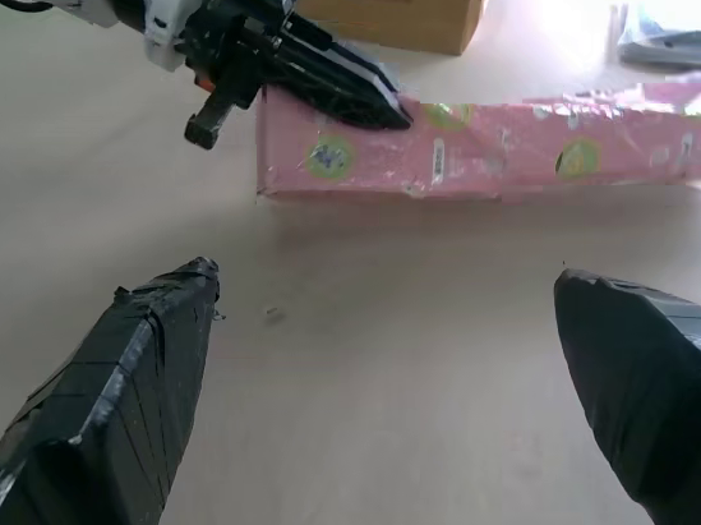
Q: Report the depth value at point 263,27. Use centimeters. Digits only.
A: 21.5
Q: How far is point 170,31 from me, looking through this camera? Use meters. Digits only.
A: 0.206
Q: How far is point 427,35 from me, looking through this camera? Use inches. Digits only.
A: 18.1
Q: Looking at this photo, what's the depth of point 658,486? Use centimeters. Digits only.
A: 7.2
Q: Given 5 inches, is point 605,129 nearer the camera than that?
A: nope
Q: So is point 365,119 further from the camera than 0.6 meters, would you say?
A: nope
